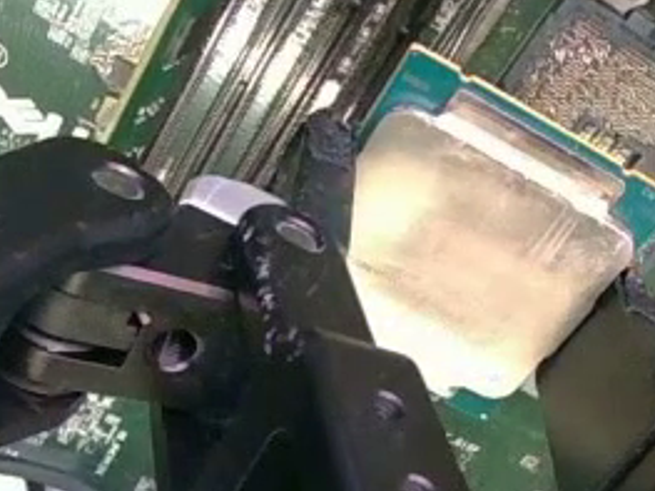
Straight-line distance, the surface at (534, 247) to the surface at (452, 175): 1.7cm.
The z-distance from the camera to the surface at (247, 56) is 19.0cm.
As the crow flies, the surface at (618, 392) to the surface at (247, 56) is 9.7cm.
Behind the surface at (93, 252), at a greater camera distance, sits the surface at (618, 392), by 3.5cm.
From the camera's viewpoint, the farther of the surface at (534, 247) and the surface at (180, 56) is the surface at (180, 56).
Of the surface at (452, 175) and the surface at (310, 33), the one sitting further away is the surface at (310, 33).
